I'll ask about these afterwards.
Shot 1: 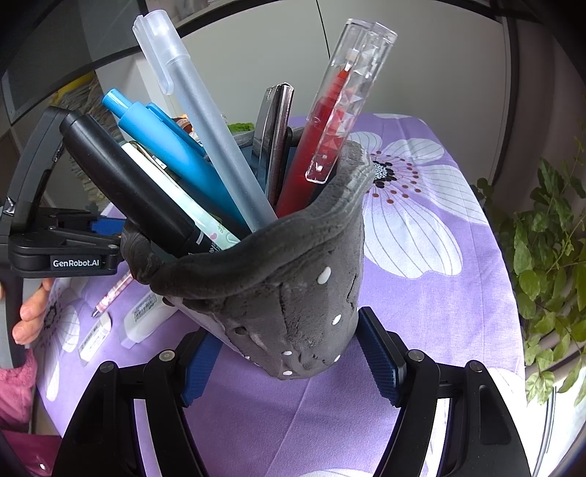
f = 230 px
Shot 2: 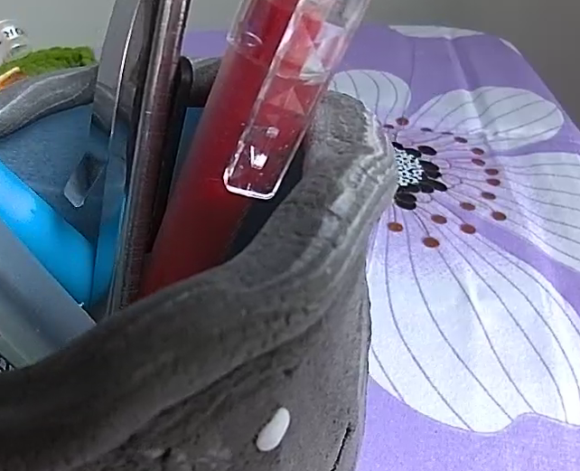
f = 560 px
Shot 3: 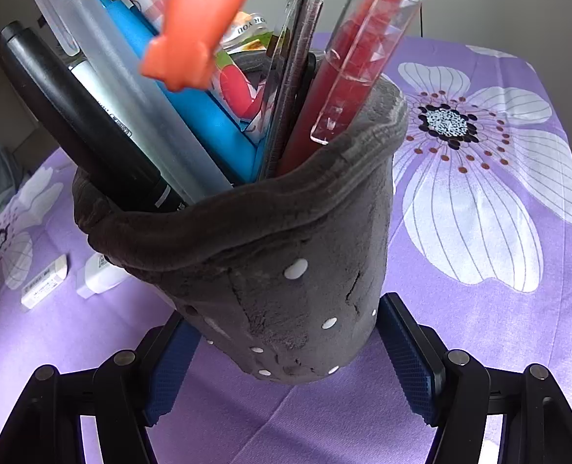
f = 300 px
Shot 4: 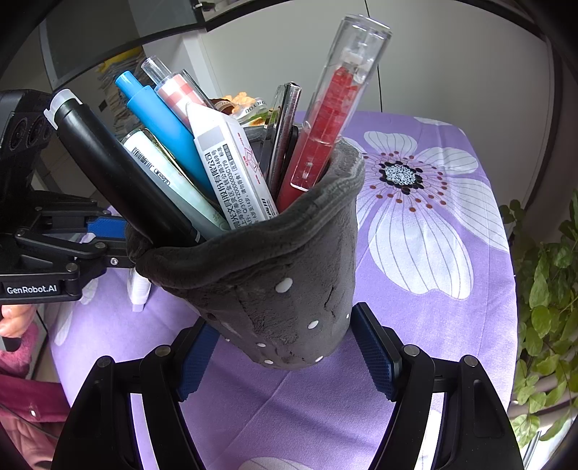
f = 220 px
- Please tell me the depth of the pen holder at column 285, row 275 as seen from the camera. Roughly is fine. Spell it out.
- five centimetres
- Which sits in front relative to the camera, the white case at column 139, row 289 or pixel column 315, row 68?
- the white case at column 139, row 289
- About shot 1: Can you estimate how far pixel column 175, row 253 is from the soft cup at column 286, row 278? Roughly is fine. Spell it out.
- three centimetres
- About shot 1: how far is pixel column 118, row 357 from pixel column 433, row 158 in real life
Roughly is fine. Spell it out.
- thirty-eight centimetres
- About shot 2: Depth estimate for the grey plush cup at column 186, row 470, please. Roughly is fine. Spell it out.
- four centimetres
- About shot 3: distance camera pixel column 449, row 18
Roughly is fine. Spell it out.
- forty centimetres
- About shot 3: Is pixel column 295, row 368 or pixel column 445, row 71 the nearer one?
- pixel column 295, row 368
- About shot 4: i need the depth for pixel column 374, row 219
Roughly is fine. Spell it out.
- seventeen centimetres
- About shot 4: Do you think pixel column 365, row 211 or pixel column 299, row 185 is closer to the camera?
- pixel column 299, row 185
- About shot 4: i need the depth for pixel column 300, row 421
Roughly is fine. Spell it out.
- nine centimetres
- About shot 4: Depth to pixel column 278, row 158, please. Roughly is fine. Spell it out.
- seven centimetres
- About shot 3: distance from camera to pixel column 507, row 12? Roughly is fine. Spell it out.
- thirty-two centimetres
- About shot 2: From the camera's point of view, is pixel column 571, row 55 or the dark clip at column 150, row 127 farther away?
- pixel column 571, row 55
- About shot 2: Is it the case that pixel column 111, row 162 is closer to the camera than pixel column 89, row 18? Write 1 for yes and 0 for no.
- 1
